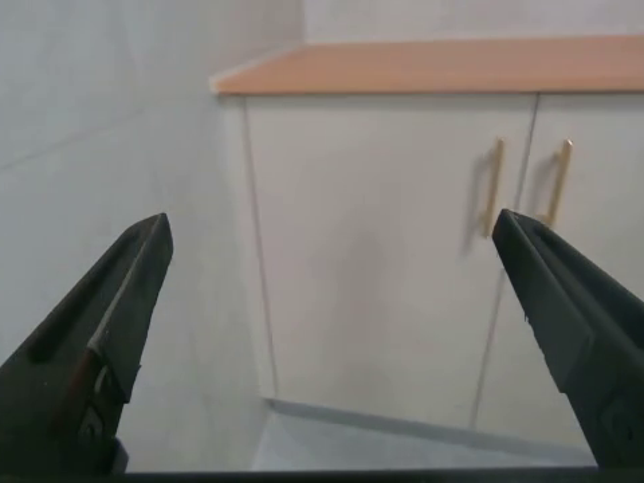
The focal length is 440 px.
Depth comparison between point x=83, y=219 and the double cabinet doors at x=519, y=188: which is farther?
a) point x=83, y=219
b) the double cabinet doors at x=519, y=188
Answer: b
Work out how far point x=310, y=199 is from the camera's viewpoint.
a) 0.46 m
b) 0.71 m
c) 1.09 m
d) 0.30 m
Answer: b
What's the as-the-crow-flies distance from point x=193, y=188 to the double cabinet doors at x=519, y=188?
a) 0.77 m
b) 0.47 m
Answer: b
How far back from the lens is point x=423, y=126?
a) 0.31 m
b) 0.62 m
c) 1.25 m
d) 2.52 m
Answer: b
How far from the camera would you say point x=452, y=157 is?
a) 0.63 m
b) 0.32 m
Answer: a
